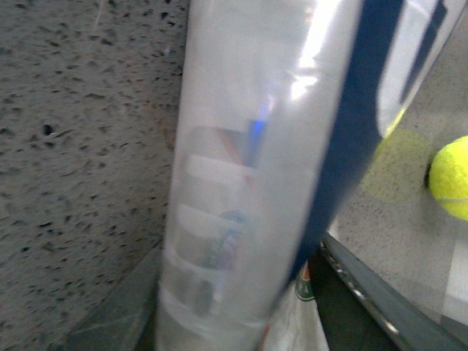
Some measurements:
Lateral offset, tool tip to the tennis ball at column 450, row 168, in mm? Right: 158 mm.
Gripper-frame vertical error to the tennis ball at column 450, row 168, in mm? Down: 46 mm.
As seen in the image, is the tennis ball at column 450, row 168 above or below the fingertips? Above.
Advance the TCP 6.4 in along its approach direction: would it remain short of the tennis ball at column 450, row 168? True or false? False.
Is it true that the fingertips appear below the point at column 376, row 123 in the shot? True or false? True.
